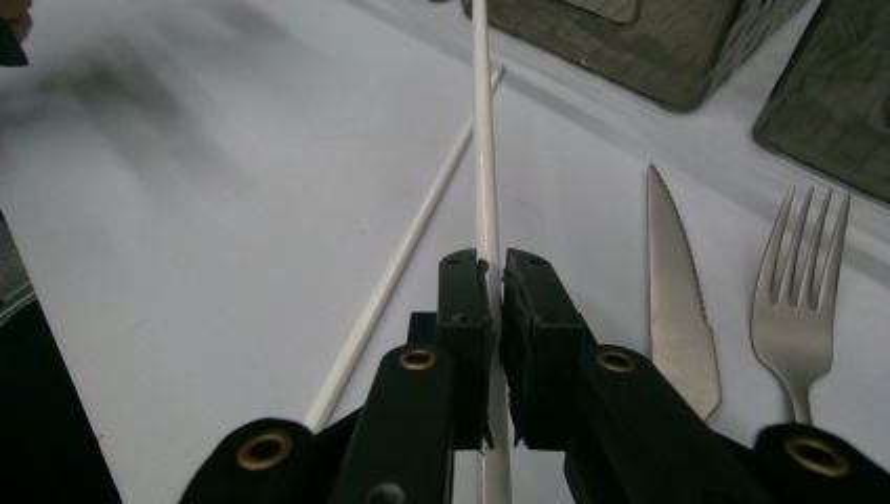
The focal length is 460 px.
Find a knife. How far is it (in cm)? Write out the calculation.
Pixel: (685, 355)
Opposite edges: (652, 296), (700, 289)
Size in pixels = √((700 - 652)² + (296 - 289)²) = 49 px
True size ≈ 1.7 cm
Distance = focal length · true size / size in pixels = 460 · 1.7 / 49 = 16.0 cm
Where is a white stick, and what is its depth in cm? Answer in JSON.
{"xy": [353, 347], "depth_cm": 17.8}
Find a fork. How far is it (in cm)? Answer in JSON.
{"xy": [792, 313], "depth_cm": 15.4}
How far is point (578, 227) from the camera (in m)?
0.19
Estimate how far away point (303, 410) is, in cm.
16.9
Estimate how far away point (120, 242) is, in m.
0.23
